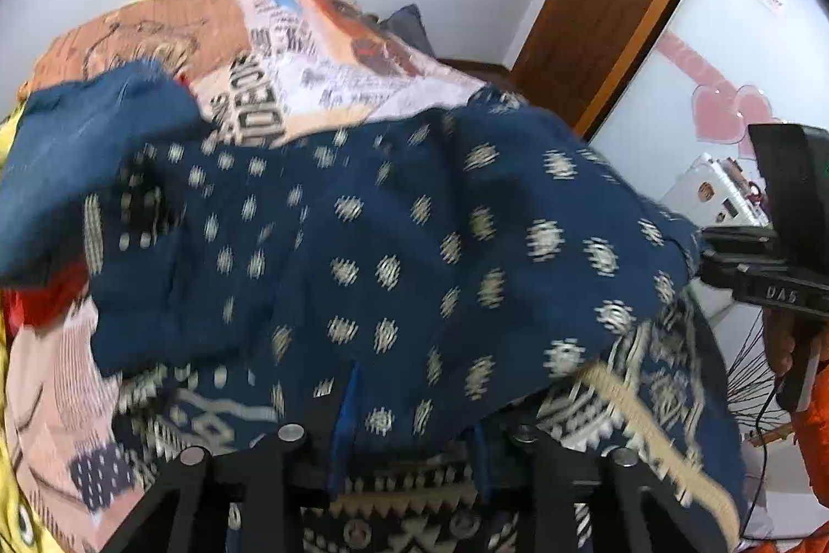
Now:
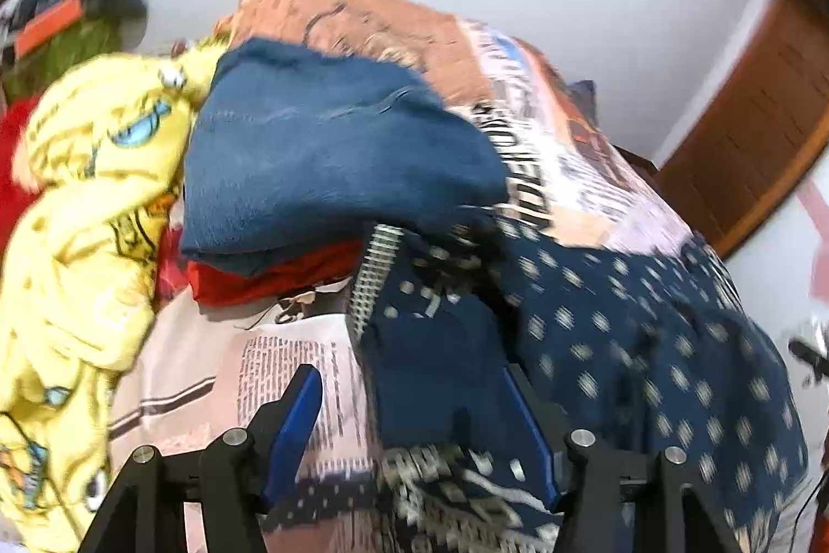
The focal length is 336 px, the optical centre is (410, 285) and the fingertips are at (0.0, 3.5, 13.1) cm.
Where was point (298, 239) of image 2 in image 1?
[53, 243]
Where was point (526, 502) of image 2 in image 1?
[230, 410]
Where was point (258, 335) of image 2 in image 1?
[63, 332]
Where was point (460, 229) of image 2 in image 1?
[124, 173]
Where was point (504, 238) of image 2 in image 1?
[158, 164]
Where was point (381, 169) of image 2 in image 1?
[89, 158]
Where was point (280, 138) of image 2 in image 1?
[37, 171]
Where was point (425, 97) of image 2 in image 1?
[141, 79]
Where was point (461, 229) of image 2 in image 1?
[125, 172]
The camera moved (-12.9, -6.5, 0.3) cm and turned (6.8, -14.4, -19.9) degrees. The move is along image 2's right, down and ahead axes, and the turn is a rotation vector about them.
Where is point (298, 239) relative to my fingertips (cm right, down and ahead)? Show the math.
In image 1: (53, 243)
Lens distortion: too large to triangulate
Estimated depth ≈ 20.2 cm
Right of the camera ≈ -7.0 cm
Down from the camera ≈ -2.9 cm
From the fingertips = (right, down, depth) − fingertips = (-7.0, -2.9, 20.2) − (0.0, 3.5, 13.1) = (-7.0, -6.4, 7.1) cm
If I closed now, would that point be between the fingertips? no
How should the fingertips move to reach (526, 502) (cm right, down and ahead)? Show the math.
In image 1: (230, 410)
Lens distortion: too large to triangulate
Estimated depth ≈ 14.4 cm
Right of the camera ≈ 6.2 cm
Down from the camera ≈ 11.5 cm
From the fingertips = (right, down, depth) − fingertips = (6.2, 11.5, 14.4) − (0.0, 3.5, 13.1) = (6.2, 8.0, 1.3) cm
If I closed now, would that point be between the fingertips? no
